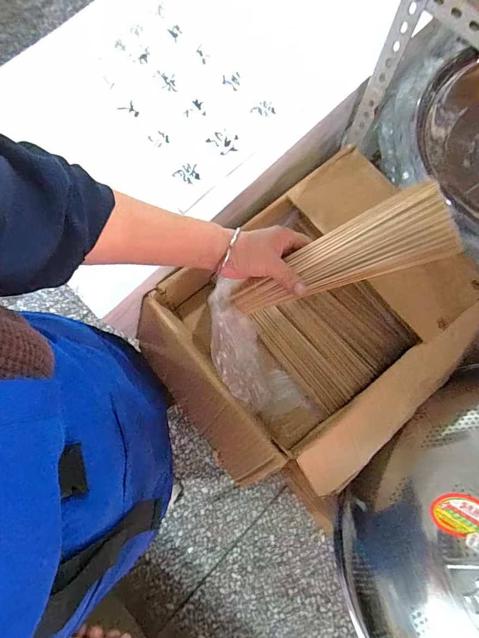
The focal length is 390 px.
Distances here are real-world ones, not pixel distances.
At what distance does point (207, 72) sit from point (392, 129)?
1.137 ft

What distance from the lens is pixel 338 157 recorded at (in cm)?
63.4

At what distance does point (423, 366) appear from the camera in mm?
571

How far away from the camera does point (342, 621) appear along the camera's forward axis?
106.5 cm

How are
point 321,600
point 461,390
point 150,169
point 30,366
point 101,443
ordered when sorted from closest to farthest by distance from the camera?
point 30,366 < point 101,443 < point 150,169 < point 461,390 < point 321,600

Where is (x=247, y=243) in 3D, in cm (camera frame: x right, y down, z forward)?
(1.0, -8.7, 44.1)

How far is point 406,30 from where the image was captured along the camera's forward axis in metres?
0.49

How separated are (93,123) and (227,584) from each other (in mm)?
1185

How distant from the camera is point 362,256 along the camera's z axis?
1.404ft

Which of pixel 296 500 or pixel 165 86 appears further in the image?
pixel 296 500

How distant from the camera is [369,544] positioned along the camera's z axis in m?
0.74

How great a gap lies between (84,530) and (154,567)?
99.4 cm

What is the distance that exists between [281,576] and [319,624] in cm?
15.5

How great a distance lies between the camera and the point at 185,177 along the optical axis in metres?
0.57

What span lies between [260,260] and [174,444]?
0.89 meters

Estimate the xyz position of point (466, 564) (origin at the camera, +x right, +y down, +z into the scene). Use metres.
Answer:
(0.302, 0.327, 0.512)

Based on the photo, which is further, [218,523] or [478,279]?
[218,523]

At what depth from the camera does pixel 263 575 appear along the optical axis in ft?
3.61

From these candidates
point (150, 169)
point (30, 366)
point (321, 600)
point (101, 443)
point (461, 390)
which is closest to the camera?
point (30, 366)

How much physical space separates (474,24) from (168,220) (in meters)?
0.40

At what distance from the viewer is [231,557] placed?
3.643ft

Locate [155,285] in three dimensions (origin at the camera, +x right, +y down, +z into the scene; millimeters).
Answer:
(-122, -50, 564)

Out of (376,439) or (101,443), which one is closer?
(101,443)
